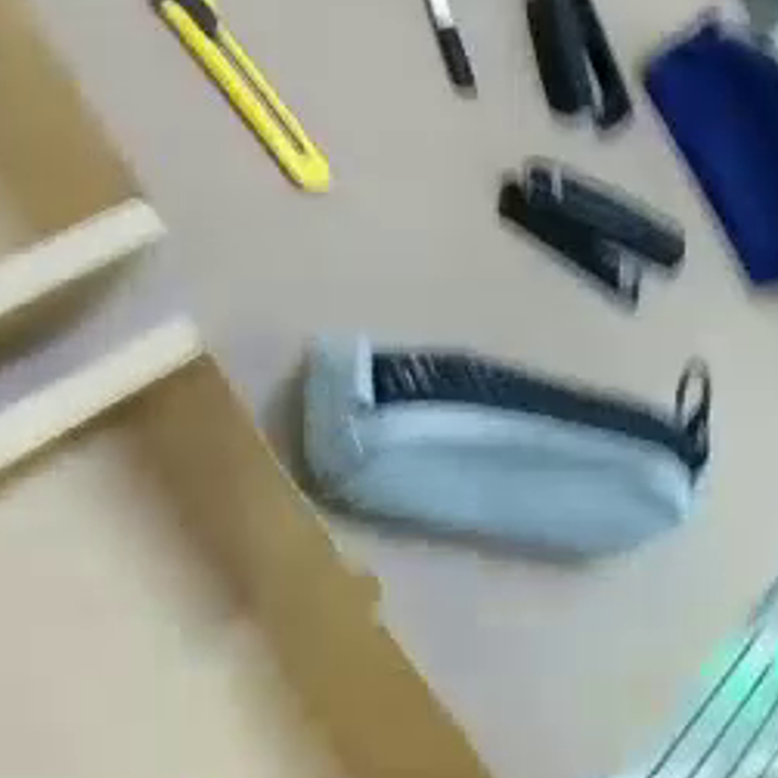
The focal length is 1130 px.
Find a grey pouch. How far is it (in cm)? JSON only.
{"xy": [494, 441], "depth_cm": 50.5}
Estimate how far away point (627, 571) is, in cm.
65.7
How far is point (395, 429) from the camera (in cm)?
48.5
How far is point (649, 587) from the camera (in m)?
0.667
